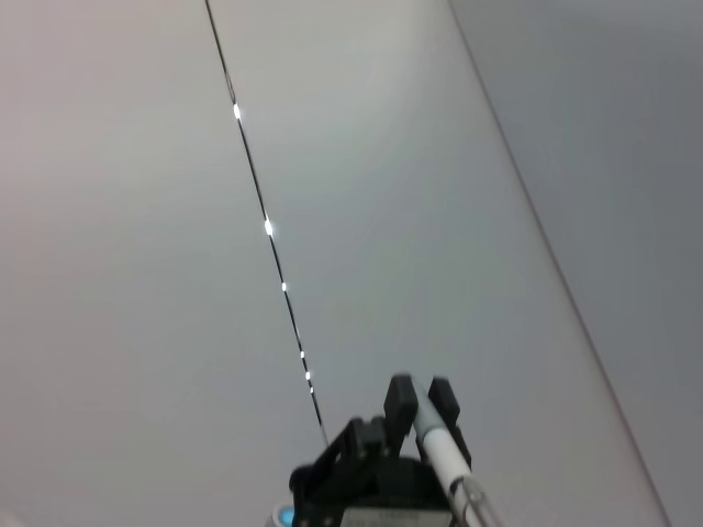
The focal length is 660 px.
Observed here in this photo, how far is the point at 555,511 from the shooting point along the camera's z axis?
2.631 ft

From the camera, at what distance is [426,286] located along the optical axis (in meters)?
0.88

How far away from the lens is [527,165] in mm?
927

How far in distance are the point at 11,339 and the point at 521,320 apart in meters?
0.62

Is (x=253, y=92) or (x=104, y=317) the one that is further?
(x=253, y=92)

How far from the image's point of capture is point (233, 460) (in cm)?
76.4

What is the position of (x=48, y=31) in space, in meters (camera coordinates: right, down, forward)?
(-0.418, -0.316, 0.906)

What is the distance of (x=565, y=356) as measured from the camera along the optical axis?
2.852ft

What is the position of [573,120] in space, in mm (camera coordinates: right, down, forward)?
(258, -174, 803)

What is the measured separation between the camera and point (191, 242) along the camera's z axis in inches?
33.05

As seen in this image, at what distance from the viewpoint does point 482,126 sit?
98.0cm

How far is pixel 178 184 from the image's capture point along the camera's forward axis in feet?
2.83

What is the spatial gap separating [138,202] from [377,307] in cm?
33.1

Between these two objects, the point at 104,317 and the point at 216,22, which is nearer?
the point at 104,317

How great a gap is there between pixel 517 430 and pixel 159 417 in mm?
431

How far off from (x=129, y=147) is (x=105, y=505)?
0.44 meters
